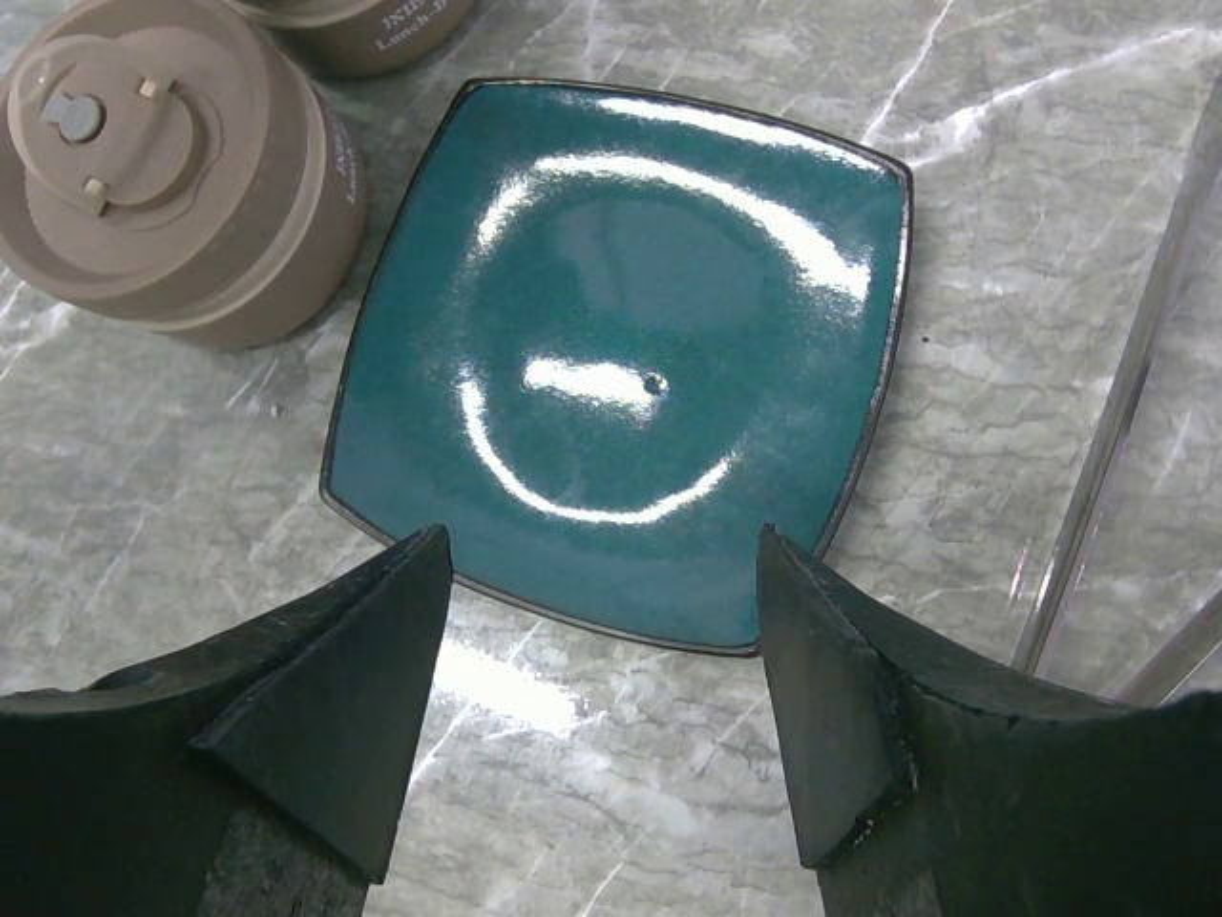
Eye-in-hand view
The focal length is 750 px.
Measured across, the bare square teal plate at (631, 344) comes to 18.7 cm.
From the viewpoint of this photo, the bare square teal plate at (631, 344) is 26.4 cm away.
